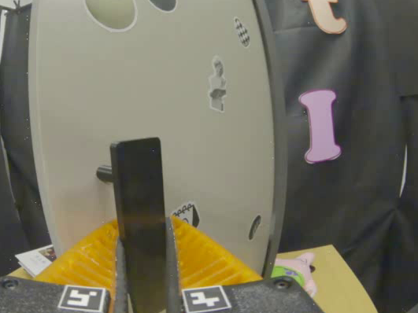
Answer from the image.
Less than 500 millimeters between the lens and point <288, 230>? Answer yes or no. no
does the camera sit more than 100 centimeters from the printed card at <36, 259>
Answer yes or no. no
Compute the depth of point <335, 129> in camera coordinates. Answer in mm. Looks like 918 millimeters.
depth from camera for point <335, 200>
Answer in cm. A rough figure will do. It's roughly 97 centimeters from the lens.
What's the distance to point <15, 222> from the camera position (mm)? It's about 863 millimeters away.
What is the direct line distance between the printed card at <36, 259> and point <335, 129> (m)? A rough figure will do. Roughly 1.18 meters.
